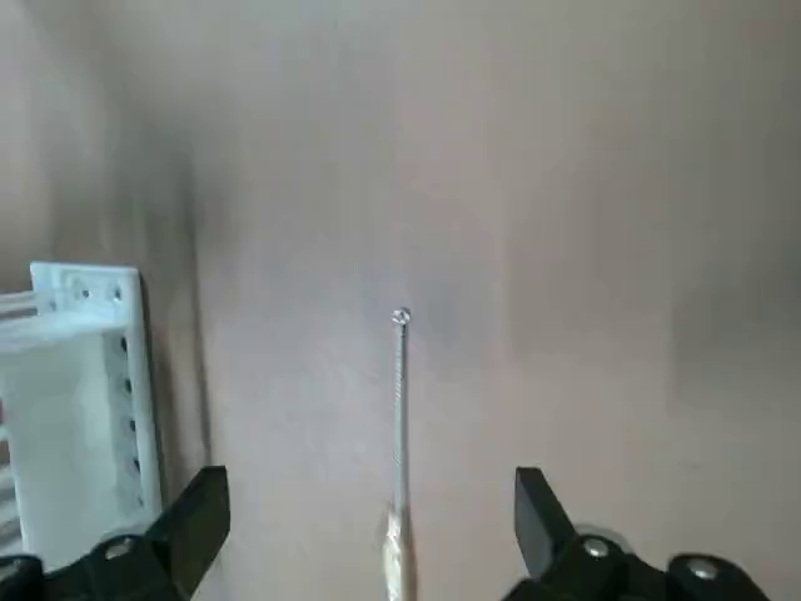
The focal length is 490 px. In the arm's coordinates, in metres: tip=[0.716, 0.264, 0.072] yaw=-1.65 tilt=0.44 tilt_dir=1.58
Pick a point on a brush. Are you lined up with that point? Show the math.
Brush: pixel (398, 415)
Spot straight below the gripper: (450, 400)
Gap right in the image ≈ -0.026 m
Gap up in the image ≈ -0.011 m
Image right, in the arm's axes = (cos(yaw), sin(yaw)) = (cos(-1.65), sin(-1.65)) = (-0.079, -0.997)
Image up, in the arm's axes = (-sin(yaw), cos(yaw)) = (0.997, -0.079)
Move = gap right × image right + gap up × image up = -0.026 × (-0.079, -0.997) + (-0.011) × (0.997, -0.079) = (-0.009, 0.027) m
New position = tip + move = (0.716, 0.264) + (-0.009, 0.027) = (0.707, 0.291) m
Distance to move = √((-0.009)² + 0.027²) = 0.028 m
Lined up (within 0.02 m)? 0.028 ≥ 0.02, so no
